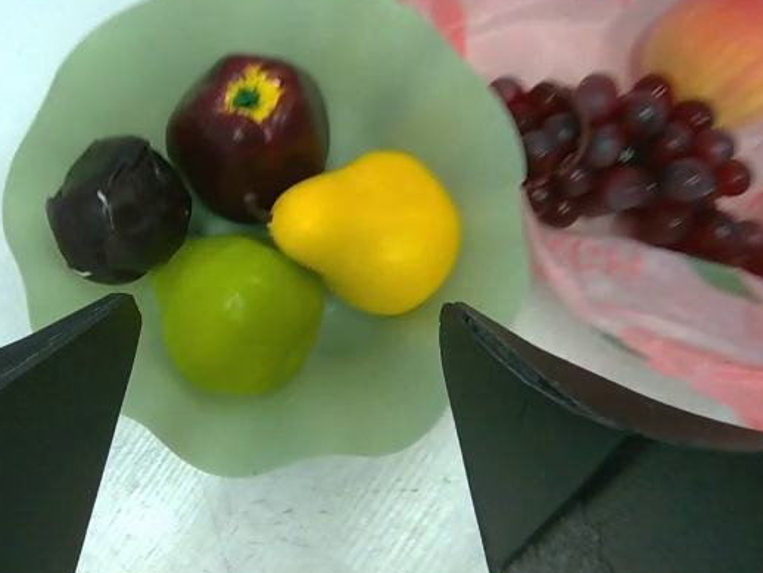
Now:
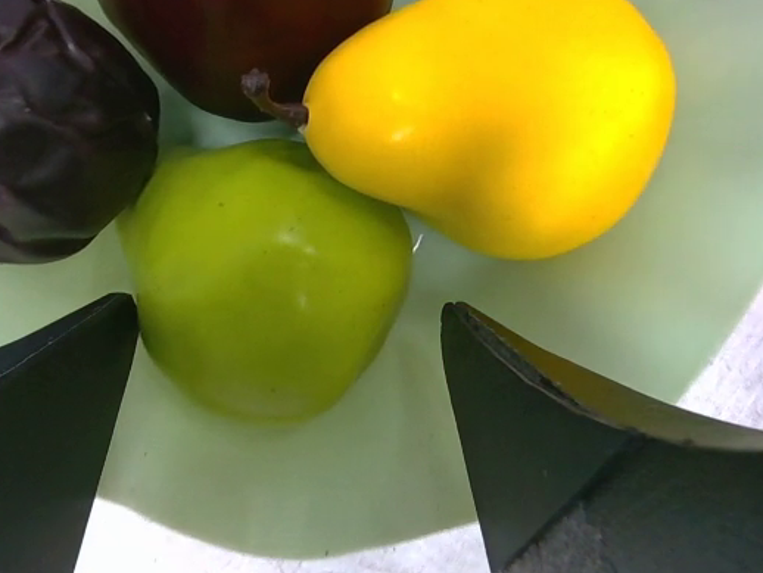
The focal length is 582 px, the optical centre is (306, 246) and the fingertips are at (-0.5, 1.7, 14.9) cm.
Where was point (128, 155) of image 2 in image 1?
[174, 230]
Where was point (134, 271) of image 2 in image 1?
[162, 300]
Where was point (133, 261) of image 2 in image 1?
[161, 295]
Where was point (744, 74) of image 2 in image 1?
[492, 226]
